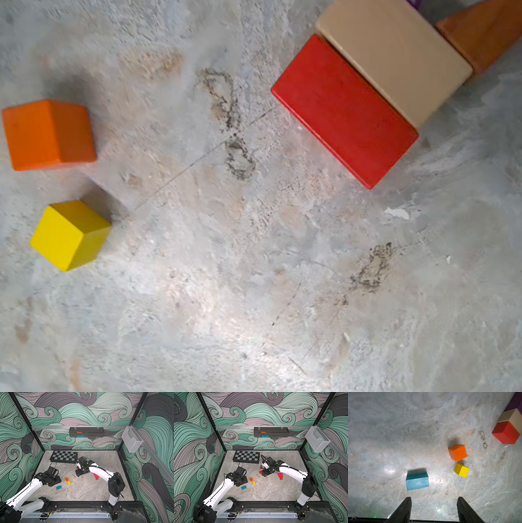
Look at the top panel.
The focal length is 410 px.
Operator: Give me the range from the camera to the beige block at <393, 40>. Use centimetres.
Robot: 16.1 centimetres
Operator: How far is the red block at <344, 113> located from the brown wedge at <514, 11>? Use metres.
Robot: 0.071 metres
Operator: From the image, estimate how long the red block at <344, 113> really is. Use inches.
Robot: 2.3 inches
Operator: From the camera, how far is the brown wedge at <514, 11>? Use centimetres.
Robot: 15.5 centimetres
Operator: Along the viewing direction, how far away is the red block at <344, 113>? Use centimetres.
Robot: 16.7 centimetres
